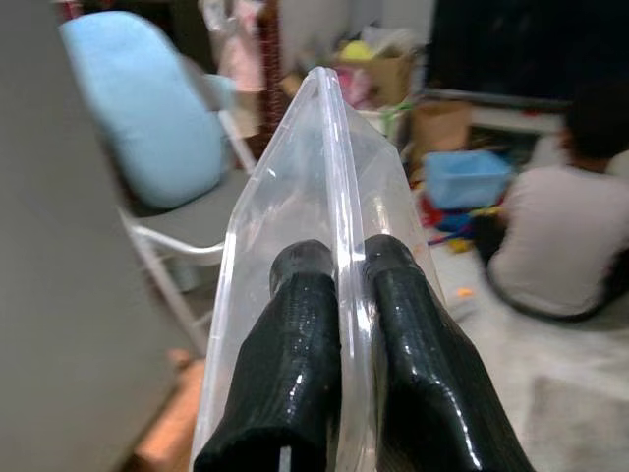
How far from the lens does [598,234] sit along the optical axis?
1.004 metres

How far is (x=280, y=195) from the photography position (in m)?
0.179

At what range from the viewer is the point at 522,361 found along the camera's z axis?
1057 millimetres

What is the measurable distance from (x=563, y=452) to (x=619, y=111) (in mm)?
786

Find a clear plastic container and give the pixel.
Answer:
(324, 196)

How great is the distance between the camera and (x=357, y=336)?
0.068 metres

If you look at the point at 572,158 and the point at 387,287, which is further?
the point at 572,158

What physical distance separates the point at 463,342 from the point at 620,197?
119.0 centimetres

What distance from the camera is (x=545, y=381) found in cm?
100.6

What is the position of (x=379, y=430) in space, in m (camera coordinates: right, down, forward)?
(0.011, 0.032, 0.065)

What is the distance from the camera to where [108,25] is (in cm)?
90.9

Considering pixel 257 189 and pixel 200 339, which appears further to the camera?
pixel 200 339

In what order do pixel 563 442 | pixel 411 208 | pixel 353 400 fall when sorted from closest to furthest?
pixel 353 400, pixel 411 208, pixel 563 442

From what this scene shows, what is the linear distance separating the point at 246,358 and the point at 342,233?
0.036 m

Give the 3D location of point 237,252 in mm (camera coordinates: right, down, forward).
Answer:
(-37, 9, 191)

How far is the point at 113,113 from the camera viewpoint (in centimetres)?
87.0

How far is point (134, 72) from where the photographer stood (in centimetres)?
90.8

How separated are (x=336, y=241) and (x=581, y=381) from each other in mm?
1200
